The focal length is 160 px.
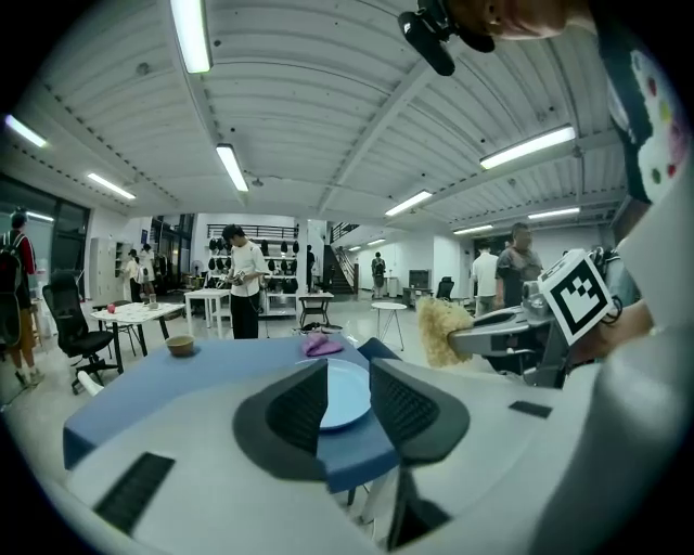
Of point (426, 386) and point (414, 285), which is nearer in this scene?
point (426, 386)

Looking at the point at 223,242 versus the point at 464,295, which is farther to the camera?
the point at 464,295

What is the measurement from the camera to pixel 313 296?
3.006 metres

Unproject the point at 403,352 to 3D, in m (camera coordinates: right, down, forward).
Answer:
(0.800, 1.055, 2.092)

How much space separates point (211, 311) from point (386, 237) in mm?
5197

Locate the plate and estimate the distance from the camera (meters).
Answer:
(344, 397), 0.337 meters

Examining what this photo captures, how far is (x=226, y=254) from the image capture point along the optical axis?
294.6 centimetres

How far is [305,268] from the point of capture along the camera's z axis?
142.47 inches

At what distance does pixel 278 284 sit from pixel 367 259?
3.128m

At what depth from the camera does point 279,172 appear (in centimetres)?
248.0

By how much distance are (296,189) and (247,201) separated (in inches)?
54.60

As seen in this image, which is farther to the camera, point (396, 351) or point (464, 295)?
point (464, 295)

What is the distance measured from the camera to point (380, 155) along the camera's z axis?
2.044 metres

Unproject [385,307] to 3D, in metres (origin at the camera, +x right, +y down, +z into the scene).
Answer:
(0.522, 0.403, 2.138)

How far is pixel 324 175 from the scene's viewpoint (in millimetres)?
2620

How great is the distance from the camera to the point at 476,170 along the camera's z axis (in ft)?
6.354

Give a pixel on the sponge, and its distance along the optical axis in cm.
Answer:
[439, 330], 19.4 cm

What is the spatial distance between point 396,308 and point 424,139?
7.420 feet

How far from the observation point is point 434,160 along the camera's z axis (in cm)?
197.6
